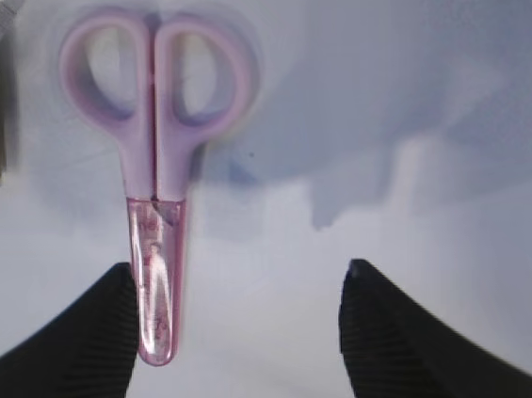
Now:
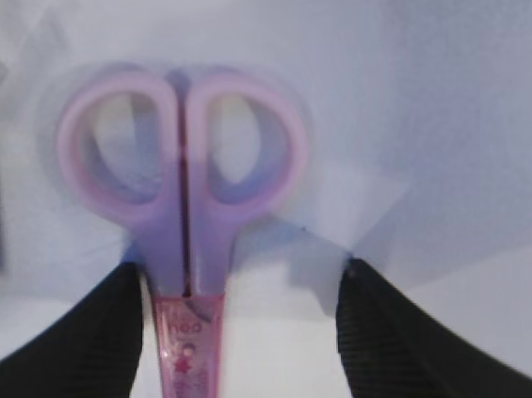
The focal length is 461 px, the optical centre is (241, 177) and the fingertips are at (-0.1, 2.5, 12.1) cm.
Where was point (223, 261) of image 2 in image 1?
[182, 173]
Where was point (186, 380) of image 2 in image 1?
[153, 274]
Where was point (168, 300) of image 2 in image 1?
[139, 202]
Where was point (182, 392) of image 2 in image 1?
[149, 285]
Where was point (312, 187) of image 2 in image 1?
[257, 119]
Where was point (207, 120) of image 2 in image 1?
[172, 55]
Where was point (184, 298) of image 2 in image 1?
[151, 202]
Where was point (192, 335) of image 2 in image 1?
[158, 234]
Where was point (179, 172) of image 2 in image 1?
[149, 96]
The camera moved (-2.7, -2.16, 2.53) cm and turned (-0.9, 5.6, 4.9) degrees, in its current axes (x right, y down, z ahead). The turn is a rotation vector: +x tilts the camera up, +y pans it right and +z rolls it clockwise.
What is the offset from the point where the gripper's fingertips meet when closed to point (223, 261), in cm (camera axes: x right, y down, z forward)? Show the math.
In image 1: (182, 173)
Lens distortion: small
Without the rotation = (182, 173) rotated by (0.9, -5.6, -4.9) degrees = (135, 173)
Shift in x = 135 − 223 = -88 px
Pixels from centre = 135 − 241 = -106 px
Depth = (focal length × move right − pixels from centre × move ahead) ÷ shift = (461 × (-2.7) − (-106) × 2.53) ÷ (-88) = (-1244.7 − (-268.18)) ÷ (-88) = -976.52 ÷ (-88) = 11.1 cm
Right of the camera = (x − centre x) × depth ÷ focal length = (223 − 241) × 11.1 ÷ 461 = -0.4 cm
Down from the camera = (y − centre y) × depth ÷ focal length = (261 − 177) × 11.1 ÷ 461 = 2.0 cm
From the fingertips = (right, down, depth) − fingertips = (-0.4, 2.0, 11.1) − (-0.1, 2.5, 12.1) = (-0.3, -0.5, -1.0) cm
Between the fingers? yes
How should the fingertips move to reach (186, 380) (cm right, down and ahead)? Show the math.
In image 1: (153, 274)
Lens distortion: small
Without the rotation = (153, 274) rotated by (0.9, -5.6, -4.9) degrees = (114, 278)
Shift in y = 278 − 380 = -102 px
Pixels from centre = 278 − 177 = 101 px
Depth = (focal length × move down − pixels from centre × move ahead) ÷ shift = (461 × (-2.16) − 101 × 2.53) ÷ (-102) = (-995.76 − 255.53) ÷ (-102) = -1251.29 ÷ (-102) = 12.3 cm
Right of the camera = (x − centre x) × depth ÷ focal length = (186 − 241) × 12.3 ÷ 461 = -1.5 cm
Down from the camera = (y − centre y) × depth ÷ focal length = (380 − 177) × 12.3 ÷ 461 = 5.4 cm
From the fingertips = (right, down, depth) − fingertips = (-1.5, 5.4, 12.3) − (-0.1, 2.5, 12.1) = (-1.4, 2.9, 0.2) cm
Between the fingers? no
